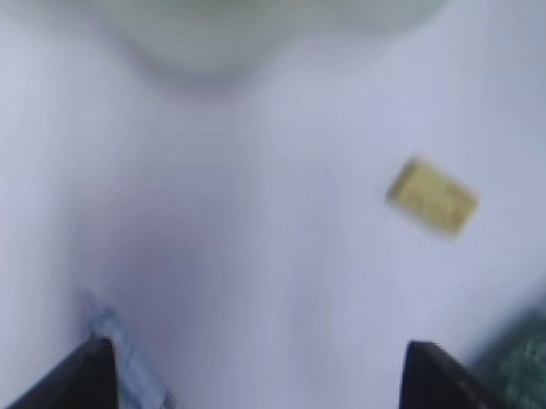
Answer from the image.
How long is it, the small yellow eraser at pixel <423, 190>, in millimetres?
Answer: close to 34 millimetres
